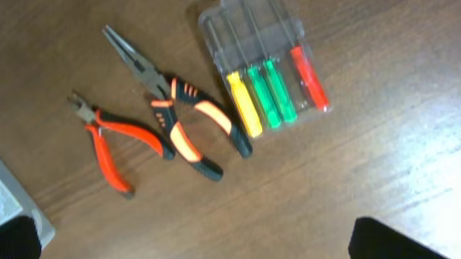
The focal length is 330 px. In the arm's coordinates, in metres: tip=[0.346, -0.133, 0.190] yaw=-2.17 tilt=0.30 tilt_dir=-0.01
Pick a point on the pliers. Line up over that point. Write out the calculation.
Pliers: at (172, 89)
Going straight down, the gripper lands at: (232, 117)
Error right in the image ≈ -0.052 m
Error up in the image ≈ 0.023 m
Image right, in the arm's axes = (cos(yaw), sin(yaw)) = (cos(-2.17), sin(-2.17)) = (-0.564, -0.826)
Image up, in the arm's axes = (-sin(yaw), cos(yaw)) = (0.826, -0.564)
Move = error right · image right + error up · image up = -0.052 · (-0.564, -0.826) + 0.023 · (0.826, -0.564) = (0.048, 0.030) m
Target = tip + move = (0.346, -0.133) + (0.048, 0.030) = (0.394, -0.103) m
Length of the move = √(0.048² + 0.030²) = 0.057 m
Lined up before the move (within 0.02 m)? 0.057 ≥ 0.02, so no
